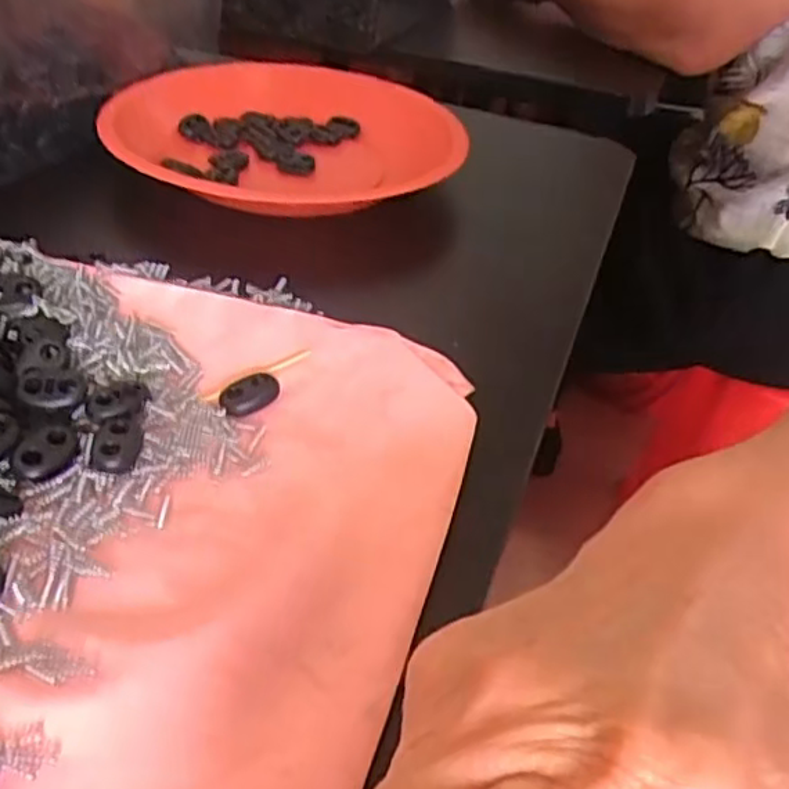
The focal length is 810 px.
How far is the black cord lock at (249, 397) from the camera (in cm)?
28.5
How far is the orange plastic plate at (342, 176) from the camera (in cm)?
44.9
